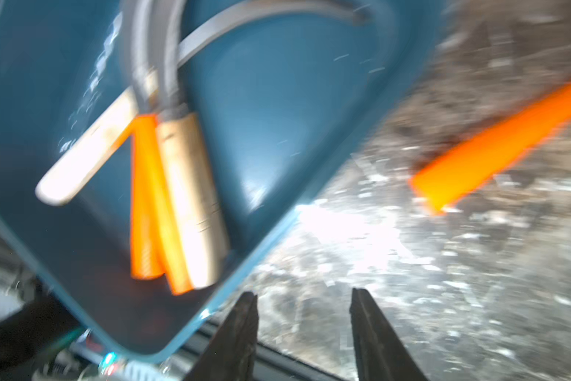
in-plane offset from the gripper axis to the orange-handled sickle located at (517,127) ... right by 0.140 meters, up by 0.035 meters
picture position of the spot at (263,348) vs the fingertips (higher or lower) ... lower
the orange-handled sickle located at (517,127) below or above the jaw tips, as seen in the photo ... above
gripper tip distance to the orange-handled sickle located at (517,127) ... 0.172 meters
